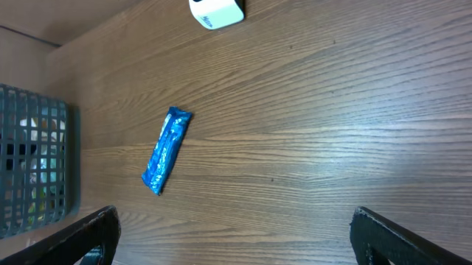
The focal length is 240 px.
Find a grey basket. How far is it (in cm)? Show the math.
Position in the image: (40, 146)
Opposite edges: (39, 96), (39, 227)
Size in pixels = 227 - 96 = 131 px
Real size: about 34.3 cm
Depth = focal length * real size / size in pixels = 240 * 34.3 / 131 = 62.8 cm
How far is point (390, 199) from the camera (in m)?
0.30
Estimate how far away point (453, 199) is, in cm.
27.4
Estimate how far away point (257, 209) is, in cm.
40.1
